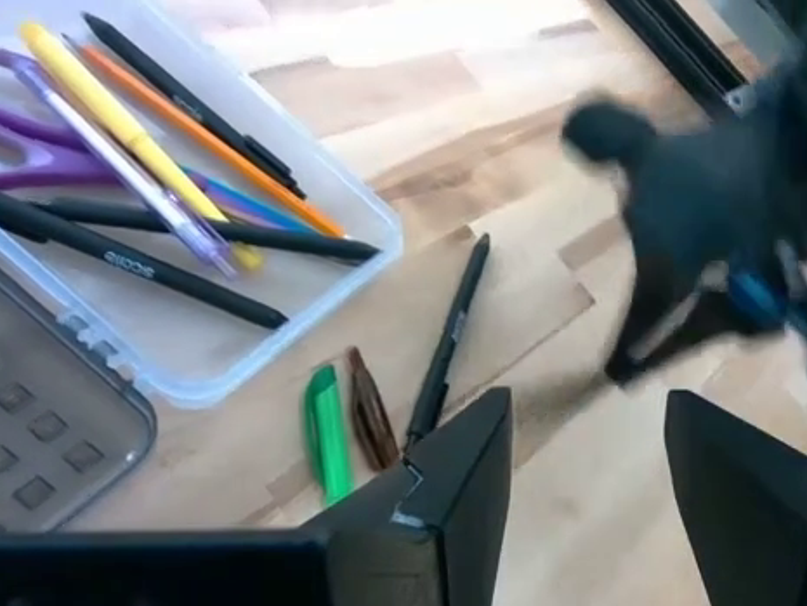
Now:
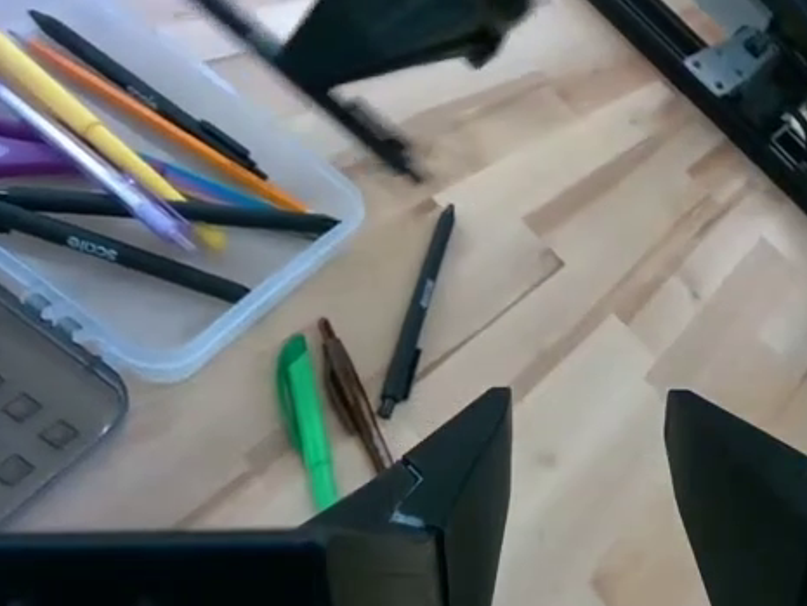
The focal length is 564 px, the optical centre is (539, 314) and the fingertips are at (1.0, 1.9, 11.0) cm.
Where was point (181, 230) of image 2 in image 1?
[221, 252]
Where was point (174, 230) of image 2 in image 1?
[214, 252]
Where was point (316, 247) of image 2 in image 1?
[355, 275]
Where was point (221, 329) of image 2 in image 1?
[254, 356]
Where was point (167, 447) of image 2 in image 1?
[192, 475]
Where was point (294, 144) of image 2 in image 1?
[334, 165]
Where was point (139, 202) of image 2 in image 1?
[181, 221]
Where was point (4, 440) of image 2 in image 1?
[27, 459]
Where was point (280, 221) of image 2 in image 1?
[317, 245]
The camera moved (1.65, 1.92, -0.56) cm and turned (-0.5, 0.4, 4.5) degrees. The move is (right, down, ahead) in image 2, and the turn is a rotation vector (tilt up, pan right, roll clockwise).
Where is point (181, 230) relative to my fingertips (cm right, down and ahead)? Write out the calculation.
Same point in image 1: (221, 252)
Lens distortion: small
Without the rotation = (221, 252) rotated by (0.5, -0.4, -4.5) degrees = (211, 272)
Disparity in y = 272 - 230 = 42 px
Pixels from centre = 272 - 314 = -42 px
Depth = (focal length × move down - pixels from centre × move ahead) / disparity = (564 × 1.92 - (-42) × (-0.56)) / 42 = (1082.88 - 23.52) / 42 = 1059.36 / 42 = 25.2 cm
Right of the camera ≈ -16.2 cm
Down from the camera ≈ -3.8 cm
Offset = (right, down, depth) - fingertips = (-16.2, -3.8, 25.2) - (1.0, 1.9, 11.0) = (-17.2, -5.7, 14.2) cm
Between the fingers? no
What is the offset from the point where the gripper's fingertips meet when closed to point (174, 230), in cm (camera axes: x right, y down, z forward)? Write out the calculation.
Same point in image 1: (214, 252)
Lens distortion: small
Without the rotation = (214, 252) rotated by (0.5, -0.4, -4.5) degrees = (204, 273)
Disparity in y = 273 - 230 = 43 px
Pixels from centre = 273 - 314 = -41 px
Depth = (focal length × move down - pixels from centre × move ahead) / disparity = (564 × 1.92 - (-41) × (-0.56)) / 43 = (1082.88 - 22.96) / 43 = 1059.92 / 43 = 24.6 cm
Right of the camera ≈ -16.1 cm
Down from the camera ≈ -3.8 cm
Offset = (right, down, depth) - fingertips = (-16.1, -3.8, 24.6) - (1.0, 1.9, 11.0) = (-17.1, -5.7, 13.6) cm
Between the fingers? no
